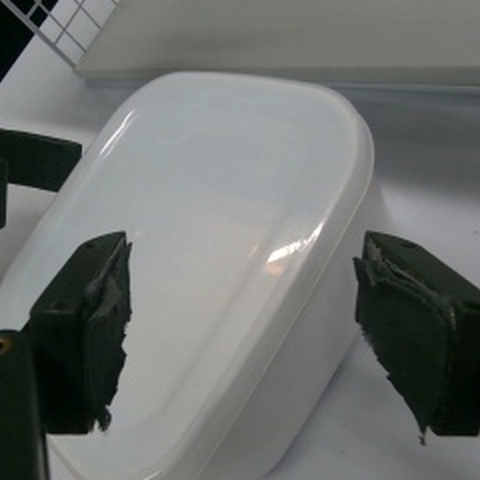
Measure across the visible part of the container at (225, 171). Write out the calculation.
True span: about 12.3 cm
Edges: (60, 192), (335, 367)
Apparent span = sqrt((335 - 60)^2 + (367 - 192)^2) = 326 px
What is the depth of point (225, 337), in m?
0.106
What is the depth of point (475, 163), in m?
0.156
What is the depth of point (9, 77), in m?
0.455
